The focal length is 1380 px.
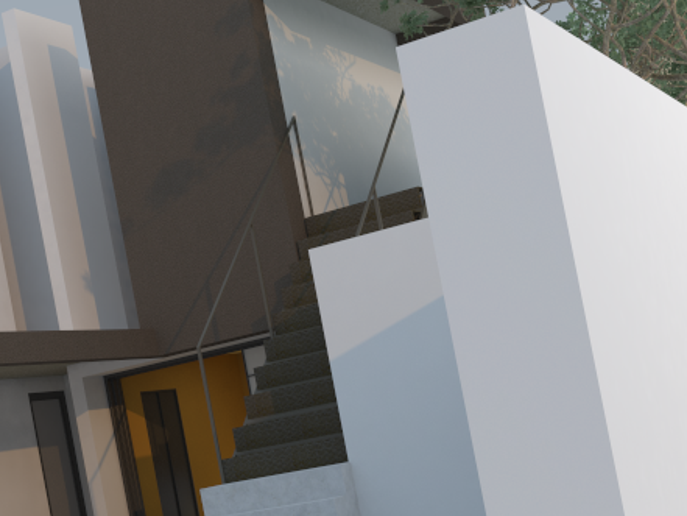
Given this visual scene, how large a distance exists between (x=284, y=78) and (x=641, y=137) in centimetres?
694

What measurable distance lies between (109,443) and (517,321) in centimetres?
940

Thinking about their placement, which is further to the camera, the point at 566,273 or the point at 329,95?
the point at 329,95

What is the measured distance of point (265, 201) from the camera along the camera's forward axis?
12.3 meters

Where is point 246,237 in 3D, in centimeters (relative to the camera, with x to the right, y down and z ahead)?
(-87, -18, 1237)

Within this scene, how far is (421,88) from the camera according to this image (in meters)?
5.03

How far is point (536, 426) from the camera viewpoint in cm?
480

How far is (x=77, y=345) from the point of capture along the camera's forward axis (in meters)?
11.6

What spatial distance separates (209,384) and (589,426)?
440 inches

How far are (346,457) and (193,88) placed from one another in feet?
14.4

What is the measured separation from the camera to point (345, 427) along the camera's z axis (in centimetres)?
954

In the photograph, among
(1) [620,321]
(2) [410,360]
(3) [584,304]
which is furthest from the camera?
(2) [410,360]

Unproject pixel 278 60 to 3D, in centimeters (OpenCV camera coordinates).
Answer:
(-60, -178, 1272)

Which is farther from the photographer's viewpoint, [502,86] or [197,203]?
[197,203]

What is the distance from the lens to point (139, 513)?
44.9ft

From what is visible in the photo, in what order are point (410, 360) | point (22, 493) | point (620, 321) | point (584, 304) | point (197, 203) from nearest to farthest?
point (584, 304) → point (620, 321) → point (410, 360) → point (197, 203) → point (22, 493)

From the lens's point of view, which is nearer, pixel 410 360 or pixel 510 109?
pixel 510 109

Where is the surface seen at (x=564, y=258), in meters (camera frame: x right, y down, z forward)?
(0.75, 0.00, 4.79)

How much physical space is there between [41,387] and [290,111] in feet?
13.2

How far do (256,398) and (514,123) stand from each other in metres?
6.08

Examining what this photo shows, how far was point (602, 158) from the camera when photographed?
544cm

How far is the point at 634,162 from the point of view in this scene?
594cm

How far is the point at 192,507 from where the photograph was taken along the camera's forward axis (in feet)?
48.3
